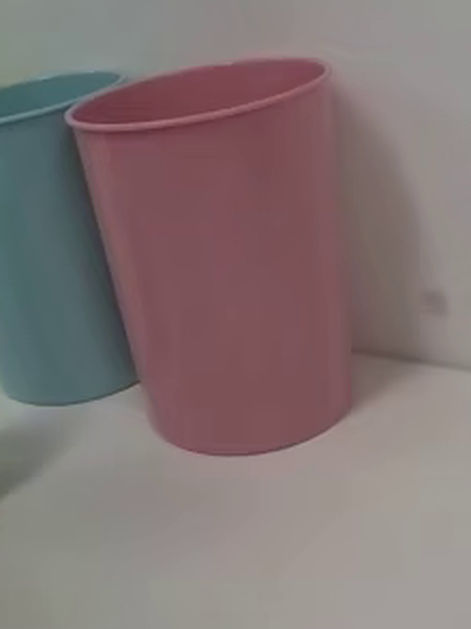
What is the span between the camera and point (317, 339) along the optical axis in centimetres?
53.0

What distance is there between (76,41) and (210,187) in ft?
0.909

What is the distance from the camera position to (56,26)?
66.9cm

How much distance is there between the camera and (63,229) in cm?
57.7

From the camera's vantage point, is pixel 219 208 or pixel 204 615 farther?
pixel 219 208

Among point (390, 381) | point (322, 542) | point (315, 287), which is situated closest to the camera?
point (322, 542)

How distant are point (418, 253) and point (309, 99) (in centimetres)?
16.2

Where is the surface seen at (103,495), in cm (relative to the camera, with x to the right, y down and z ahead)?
(-8.3, 11.4, 52.8)

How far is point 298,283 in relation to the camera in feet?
1.659

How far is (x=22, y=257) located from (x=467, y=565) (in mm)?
347

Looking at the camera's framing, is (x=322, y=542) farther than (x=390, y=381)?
No

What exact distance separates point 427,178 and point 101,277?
233 millimetres

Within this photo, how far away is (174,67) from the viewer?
62.6cm

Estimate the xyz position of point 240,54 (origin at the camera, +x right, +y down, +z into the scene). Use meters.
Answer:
(0.003, -0.183, 0.592)

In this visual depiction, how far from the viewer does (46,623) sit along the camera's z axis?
433 mm

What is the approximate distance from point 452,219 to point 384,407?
0.434 feet

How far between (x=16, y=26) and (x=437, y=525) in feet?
1.692

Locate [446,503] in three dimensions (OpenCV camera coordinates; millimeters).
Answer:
(116, 105, 477)

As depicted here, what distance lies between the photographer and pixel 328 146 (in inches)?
19.88

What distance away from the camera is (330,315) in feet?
1.757

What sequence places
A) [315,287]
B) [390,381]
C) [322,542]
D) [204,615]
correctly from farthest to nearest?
[390,381] → [315,287] → [322,542] → [204,615]

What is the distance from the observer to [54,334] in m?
0.609

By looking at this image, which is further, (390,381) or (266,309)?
(390,381)
